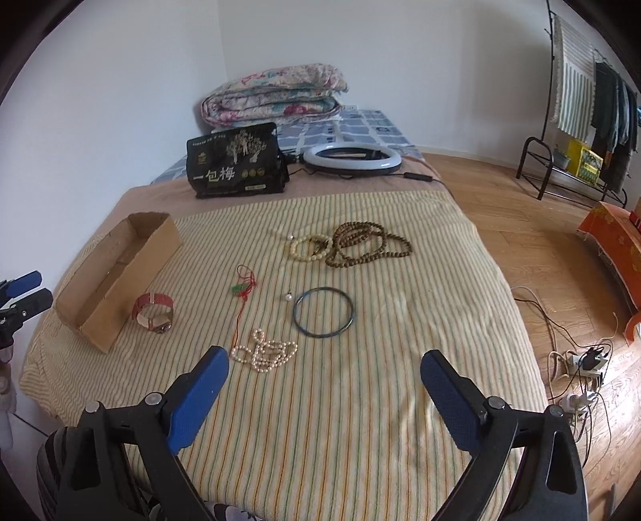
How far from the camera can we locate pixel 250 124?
1.05 meters

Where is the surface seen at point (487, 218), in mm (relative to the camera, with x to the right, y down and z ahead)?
(787, -285, 957)

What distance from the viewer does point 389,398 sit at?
20.8 centimetres

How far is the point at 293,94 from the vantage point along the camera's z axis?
3.090ft

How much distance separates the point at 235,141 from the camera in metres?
0.44

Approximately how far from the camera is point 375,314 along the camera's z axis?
0.28m

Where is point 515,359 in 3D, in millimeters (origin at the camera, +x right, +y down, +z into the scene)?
(228, 96, 213)

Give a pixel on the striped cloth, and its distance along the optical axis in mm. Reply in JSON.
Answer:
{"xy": [360, 401], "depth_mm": 210}

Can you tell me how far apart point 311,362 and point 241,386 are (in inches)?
3.02

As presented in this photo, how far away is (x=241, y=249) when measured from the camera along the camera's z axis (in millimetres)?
371

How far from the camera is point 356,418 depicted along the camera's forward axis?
7.84 inches

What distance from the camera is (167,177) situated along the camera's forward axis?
734mm

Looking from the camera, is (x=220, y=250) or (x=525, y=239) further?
(x=525, y=239)

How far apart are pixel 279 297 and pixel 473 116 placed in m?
1.91

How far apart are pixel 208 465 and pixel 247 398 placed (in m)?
0.09

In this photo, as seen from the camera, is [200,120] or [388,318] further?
[200,120]

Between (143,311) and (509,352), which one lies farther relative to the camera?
(143,311)

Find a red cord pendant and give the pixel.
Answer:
[242,288]

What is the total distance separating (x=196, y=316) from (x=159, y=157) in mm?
908
